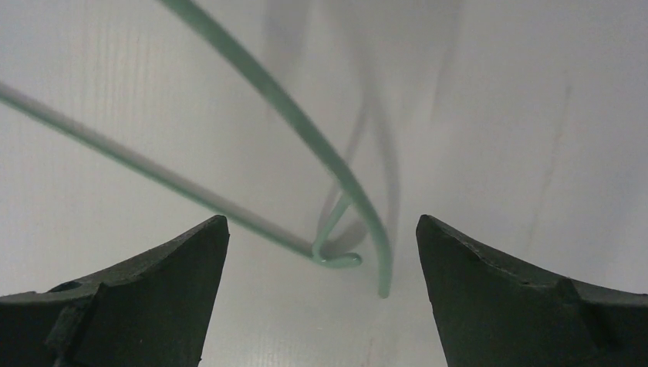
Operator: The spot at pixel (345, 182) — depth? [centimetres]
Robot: ~18.6cm
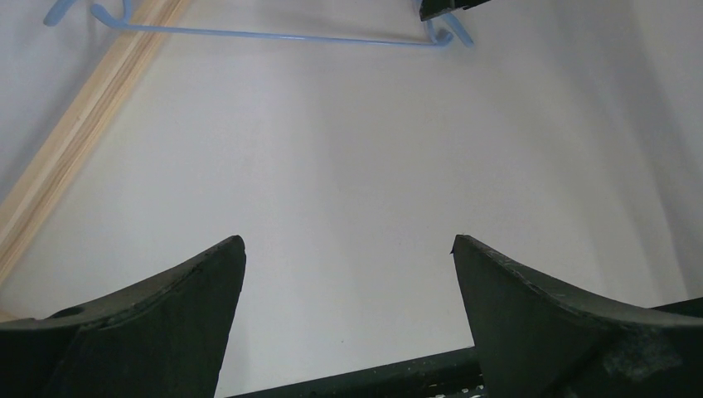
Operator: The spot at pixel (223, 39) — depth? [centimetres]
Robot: ~38.9cm
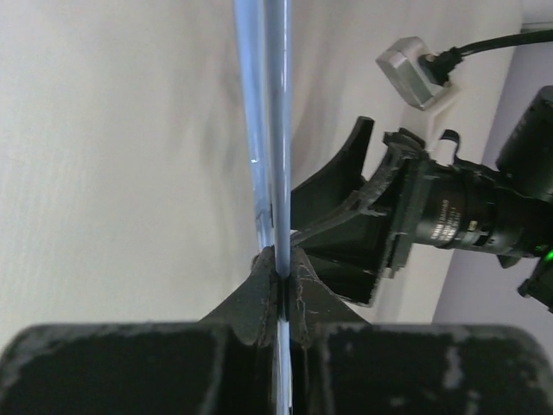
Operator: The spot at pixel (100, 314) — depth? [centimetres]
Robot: ~23.6cm
